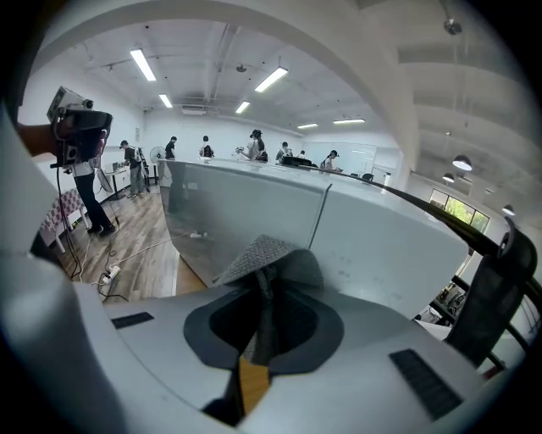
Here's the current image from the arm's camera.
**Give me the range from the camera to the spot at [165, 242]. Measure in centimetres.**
About 138.3 cm

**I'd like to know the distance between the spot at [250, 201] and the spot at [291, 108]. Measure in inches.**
About 259.0 in

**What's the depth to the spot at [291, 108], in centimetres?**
About 458.7 cm

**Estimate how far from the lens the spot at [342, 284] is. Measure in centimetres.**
About 7.4 cm

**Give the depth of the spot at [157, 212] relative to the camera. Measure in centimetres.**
About 203.8 cm

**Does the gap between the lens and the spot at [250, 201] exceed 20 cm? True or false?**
False

